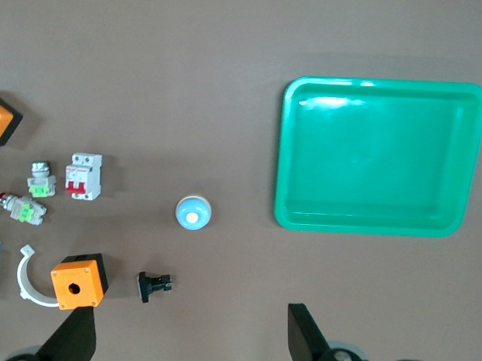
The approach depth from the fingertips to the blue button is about 40.9cm.
